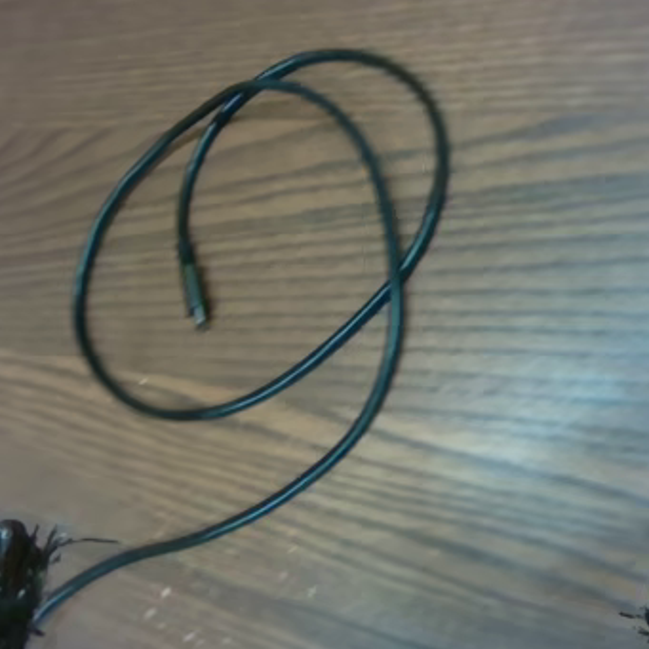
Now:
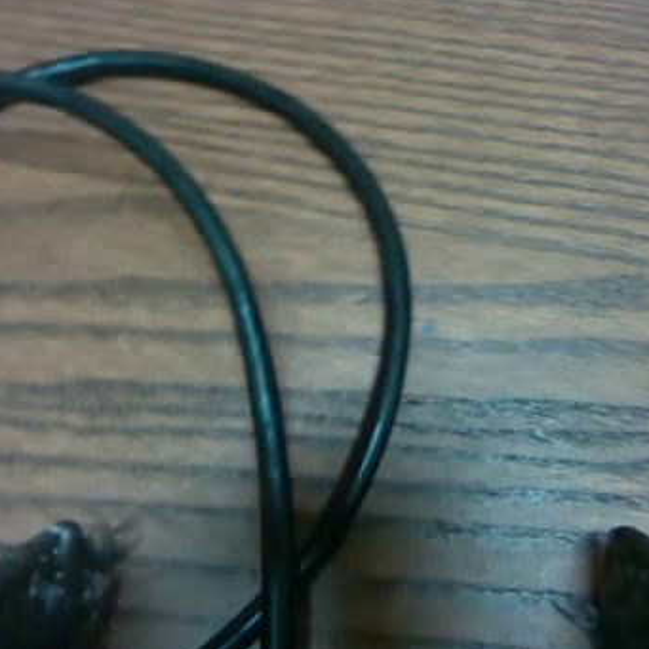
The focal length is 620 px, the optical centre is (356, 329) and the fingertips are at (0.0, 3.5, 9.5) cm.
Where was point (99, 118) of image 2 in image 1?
[300, 90]
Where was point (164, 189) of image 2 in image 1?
[331, 119]
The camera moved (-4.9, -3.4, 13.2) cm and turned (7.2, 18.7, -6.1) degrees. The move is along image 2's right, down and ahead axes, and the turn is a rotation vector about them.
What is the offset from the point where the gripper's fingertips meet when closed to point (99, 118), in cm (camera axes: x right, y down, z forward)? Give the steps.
In image 1: (300, 90)
Lens distortion: small
Corrected for the turn = (300, 90) rotated by (-7.2, -18.7, 6.1) degrees = (113, 145)
Disparity in y = 145 - 118 = 27 px
Pixels from centre = 145 - 329 = -184 px
Depth = (focal length · move down - pixels from centre · move ahead) / disparity = (620 · (-3.4) - (-184) · 13.2) / 27 = (-2108 - (-2428.8)) / 27 = 320.8 / 27 = 11.9 cm
Right of the camera = (x - centre x) · depth / focal length = (99 - 356) · 11.9 / 620 = -4.9 cm
Down from the camera = (y - centre y) · depth / focal length = (118 - 329) · 11.9 / 620 = -4.0 cm
Offset = (right, down, depth) - fingertips = (-4.9, -4.0, 11.9) - (0.0, 3.5, 9.5) = (-4.9, -7.5, 2.4) cm
Would closing now pinch that exact spot? no
